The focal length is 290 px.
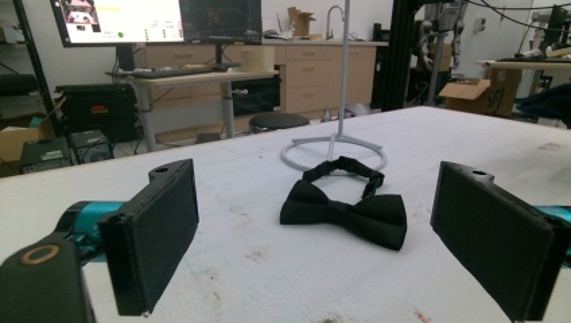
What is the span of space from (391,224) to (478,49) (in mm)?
4395

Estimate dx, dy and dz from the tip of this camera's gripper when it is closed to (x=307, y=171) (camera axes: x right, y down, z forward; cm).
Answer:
(1.3, 0.3, 19.4)

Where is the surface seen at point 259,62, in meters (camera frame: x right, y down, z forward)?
(-0.156, -0.580, 1.712)

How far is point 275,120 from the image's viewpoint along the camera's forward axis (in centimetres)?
149.3

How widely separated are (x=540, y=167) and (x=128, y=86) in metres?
2.663

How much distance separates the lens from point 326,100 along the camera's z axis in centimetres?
328.3

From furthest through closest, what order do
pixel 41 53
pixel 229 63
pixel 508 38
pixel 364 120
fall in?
pixel 508 38 > pixel 41 53 > pixel 229 63 > pixel 364 120

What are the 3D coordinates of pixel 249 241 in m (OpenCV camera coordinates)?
(-0.027, 0.060, 0.219)

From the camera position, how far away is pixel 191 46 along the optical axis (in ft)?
7.764

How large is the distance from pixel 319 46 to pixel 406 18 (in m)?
1.624

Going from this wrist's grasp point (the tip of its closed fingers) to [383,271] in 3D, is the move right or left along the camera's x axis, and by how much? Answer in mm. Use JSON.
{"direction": "right", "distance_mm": 54}

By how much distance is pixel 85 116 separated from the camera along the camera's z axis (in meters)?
2.303

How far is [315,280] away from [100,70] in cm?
304.6

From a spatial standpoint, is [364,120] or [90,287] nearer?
[90,287]

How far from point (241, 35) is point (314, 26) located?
1539 millimetres

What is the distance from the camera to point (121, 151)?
2.329 meters

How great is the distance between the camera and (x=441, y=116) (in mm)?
615

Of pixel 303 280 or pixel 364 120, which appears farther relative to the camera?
pixel 364 120

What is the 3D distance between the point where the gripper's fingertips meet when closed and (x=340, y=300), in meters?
0.093

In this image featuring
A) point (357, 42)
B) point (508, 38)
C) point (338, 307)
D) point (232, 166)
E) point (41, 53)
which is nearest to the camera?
point (338, 307)

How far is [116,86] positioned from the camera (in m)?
2.354

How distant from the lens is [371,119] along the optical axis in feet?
1.936

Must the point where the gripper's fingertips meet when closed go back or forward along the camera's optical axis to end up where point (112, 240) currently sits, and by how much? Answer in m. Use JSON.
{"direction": "back", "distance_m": 0.052}

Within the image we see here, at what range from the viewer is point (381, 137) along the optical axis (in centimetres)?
47.2

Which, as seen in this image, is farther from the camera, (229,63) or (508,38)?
(508,38)

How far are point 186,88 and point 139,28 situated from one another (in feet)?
3.228

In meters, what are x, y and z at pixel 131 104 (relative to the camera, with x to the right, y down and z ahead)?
(-1.284, -0.476, 2.418)
